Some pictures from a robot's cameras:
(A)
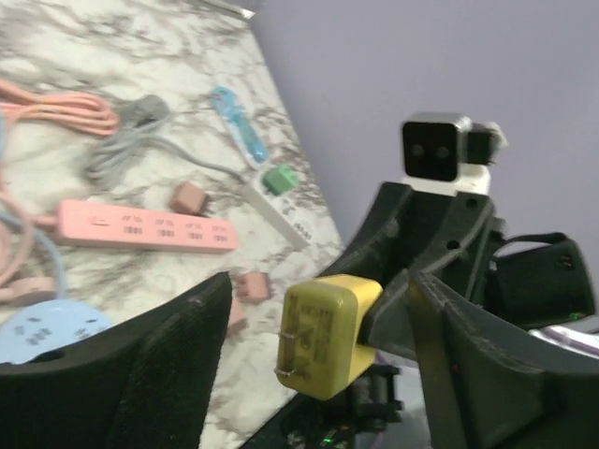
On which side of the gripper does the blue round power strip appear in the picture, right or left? left
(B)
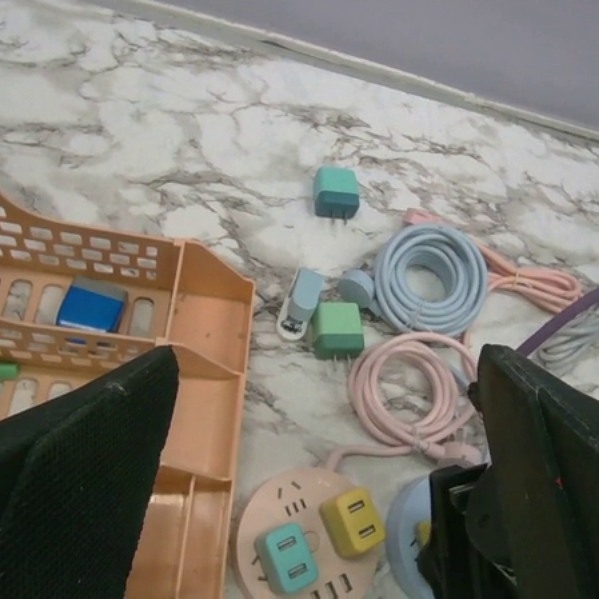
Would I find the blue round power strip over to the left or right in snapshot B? right
